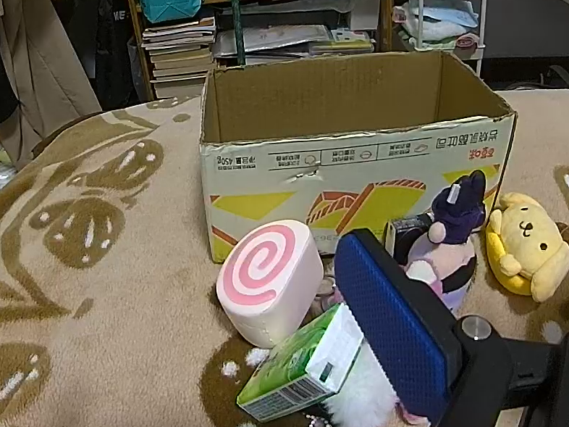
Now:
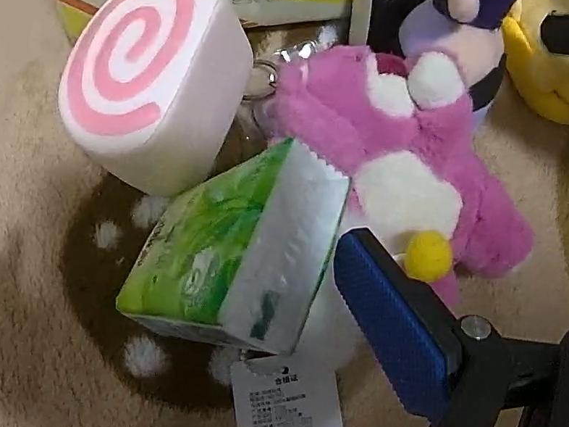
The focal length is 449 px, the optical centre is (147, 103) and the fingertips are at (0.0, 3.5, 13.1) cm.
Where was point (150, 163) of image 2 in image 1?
[267, 322]
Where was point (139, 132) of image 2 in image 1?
[263, 304]
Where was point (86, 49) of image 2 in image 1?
[235, 260]
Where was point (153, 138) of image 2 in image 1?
[270, 307]
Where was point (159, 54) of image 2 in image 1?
[275, 266]
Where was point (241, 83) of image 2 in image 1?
[315, 285]
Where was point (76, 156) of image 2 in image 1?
[213, 325]
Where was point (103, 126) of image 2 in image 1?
[243, 300]
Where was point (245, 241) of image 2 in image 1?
[318, 340]
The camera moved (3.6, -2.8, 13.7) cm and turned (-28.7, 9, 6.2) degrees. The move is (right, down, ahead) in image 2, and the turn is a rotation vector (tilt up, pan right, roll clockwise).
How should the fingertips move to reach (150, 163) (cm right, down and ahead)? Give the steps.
Same point in image 1: (267, 322)
Lens distortion: too large to triangulate
Depth ≈ 14.7 cm
Right of the camera = (x − centre x) × depth ÷ focal length = (150 − 147) × 14.7 ÷ 449 = 0.1 cm
Down from the camera = (y − centre y) × depth ÷ focal length = (163 − 103) × 14.7 ÷ 449 = 2.0 cm
From the fingertips = (right, down, depth) − fingertips = (0.1, 2.0, 14.7) − (0.0, 3.5, 13.1) = (0.1, -1.5, 1.6) cm
Between the fingers? no
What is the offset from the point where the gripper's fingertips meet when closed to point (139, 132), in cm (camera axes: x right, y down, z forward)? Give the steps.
Same point in image 1: (263, 304)
Lens distortion: too large to triangulate
Depth ≈ 13.9 cm
Right of the camera = (x − centre x) × depth ÷ focal length = (139 − 147) × 13.9 ÷ 449 = -0.2 cm
Down from the camera = (y − centre y) × depth ÷ focal length = (132 − 103) × 13.9 ÷ 449 = 0.9 cm
From the fingertips = (right, down, depth) − fingertips = (-0.2, 0.9, 13.9) − (0.0, 3.5, 13.1) = (-0.2, -2.6, 0.8) cm
Between the fingers? no
